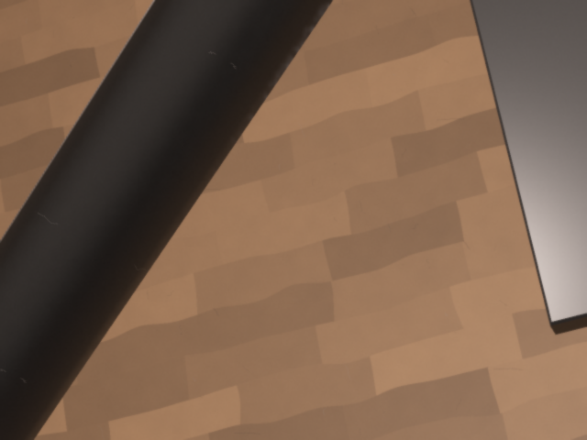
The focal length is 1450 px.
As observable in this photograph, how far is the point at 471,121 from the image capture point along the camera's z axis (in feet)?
5.73

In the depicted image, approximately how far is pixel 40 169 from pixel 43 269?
149.9cm

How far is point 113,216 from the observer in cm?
43.7

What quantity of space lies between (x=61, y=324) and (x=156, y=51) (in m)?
0.09

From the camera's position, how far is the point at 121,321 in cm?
181.1

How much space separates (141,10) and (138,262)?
1532mm

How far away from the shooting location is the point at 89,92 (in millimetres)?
1931

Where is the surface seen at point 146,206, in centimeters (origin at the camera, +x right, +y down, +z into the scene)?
(-4.5, -0.4, 43.7)

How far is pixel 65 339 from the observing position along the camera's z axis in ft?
1.49

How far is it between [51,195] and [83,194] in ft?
0.04

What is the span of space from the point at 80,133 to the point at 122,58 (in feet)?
0.09

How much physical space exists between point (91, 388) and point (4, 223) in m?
0.27

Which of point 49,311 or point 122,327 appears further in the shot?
point 122,327

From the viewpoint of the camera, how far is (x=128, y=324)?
180.7 centimetres

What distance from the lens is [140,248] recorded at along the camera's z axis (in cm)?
44.7

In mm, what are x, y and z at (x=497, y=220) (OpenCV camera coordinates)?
(240, 1, 1699)

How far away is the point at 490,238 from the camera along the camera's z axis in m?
1.70

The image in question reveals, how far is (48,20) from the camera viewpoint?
6.522 feet

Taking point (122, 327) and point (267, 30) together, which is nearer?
point (267, 30)

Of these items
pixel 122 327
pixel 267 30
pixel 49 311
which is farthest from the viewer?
pixel 122 327

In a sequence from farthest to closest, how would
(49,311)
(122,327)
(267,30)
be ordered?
(122,327), (49,311), (267,30)

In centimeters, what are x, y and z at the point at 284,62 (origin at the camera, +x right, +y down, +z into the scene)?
(-0.3, -4.7, 43.4)
